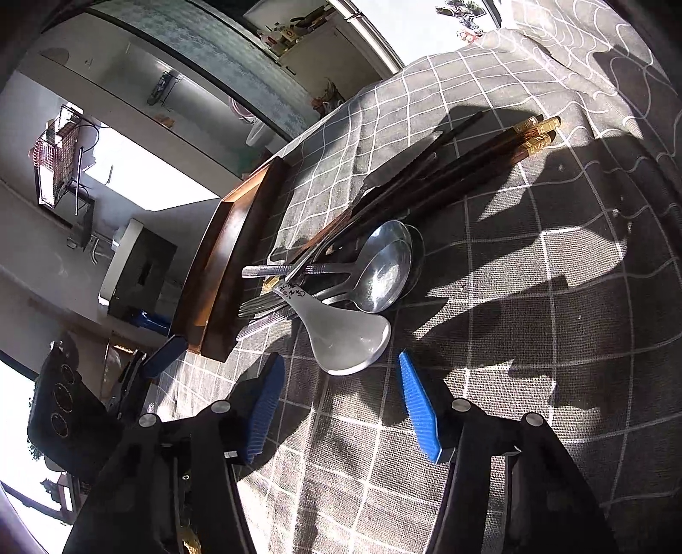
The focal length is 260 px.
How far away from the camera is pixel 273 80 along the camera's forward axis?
1.330 meters

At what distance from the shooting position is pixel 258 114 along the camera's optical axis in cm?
110.9

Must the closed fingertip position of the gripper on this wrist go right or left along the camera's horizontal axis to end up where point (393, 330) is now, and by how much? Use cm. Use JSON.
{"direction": "right", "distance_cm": 2.8}

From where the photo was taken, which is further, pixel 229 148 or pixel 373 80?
pixel 229 148

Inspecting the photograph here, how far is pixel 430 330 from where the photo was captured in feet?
0.407

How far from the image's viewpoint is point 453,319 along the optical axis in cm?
11.8

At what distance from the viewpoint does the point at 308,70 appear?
4.842 feet

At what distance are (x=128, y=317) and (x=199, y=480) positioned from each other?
4.192 feet

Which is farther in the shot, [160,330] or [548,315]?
[160,330]

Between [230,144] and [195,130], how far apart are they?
43.3 cm

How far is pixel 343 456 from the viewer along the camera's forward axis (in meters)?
0.122

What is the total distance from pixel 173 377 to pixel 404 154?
0.435 m

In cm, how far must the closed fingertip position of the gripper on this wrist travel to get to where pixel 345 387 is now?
2.5

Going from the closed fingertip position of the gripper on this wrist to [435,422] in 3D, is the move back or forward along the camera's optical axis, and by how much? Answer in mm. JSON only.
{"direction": "back", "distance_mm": 60}

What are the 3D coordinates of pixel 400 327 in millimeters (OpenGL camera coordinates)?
(32, -21, -136)

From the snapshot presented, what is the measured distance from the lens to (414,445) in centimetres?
10.3

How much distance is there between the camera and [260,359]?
0.673ft

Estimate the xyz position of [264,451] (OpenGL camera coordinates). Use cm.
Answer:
(-5.5, -12.1, -15.9)

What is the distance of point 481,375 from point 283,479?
141 millimetres

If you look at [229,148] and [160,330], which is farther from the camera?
[229,148]

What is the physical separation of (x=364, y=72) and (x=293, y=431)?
2208mm

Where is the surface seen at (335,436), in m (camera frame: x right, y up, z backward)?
(-0.003, -0.084, -0.131)

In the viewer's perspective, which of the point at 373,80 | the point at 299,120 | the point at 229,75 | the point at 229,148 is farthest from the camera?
the point at 229,148

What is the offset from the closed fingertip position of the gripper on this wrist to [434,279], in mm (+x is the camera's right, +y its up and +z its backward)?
(49, 40, -5)

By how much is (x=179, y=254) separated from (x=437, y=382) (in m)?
1.235

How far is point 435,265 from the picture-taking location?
0.137 m

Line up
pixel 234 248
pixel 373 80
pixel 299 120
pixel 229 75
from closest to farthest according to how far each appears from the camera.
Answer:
pixel 234 248 → pixel 229 75 → pixel 299 120 → pixel 373 80
